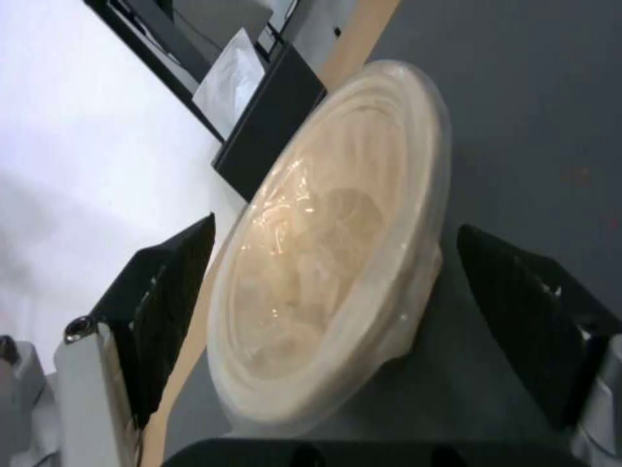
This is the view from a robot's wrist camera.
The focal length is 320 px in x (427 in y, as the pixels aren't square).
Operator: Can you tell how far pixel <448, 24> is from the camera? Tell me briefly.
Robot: Around 28.7 centimeters.
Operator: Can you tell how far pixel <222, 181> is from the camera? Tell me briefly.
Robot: Around 63.8 centimeters.
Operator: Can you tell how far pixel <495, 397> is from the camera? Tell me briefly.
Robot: Around 11.8 centimeters.
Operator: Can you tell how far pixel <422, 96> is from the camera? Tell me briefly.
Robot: Around 11.6 centimeters.
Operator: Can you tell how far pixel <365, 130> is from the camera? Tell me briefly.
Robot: Around 18.5 centimeters.
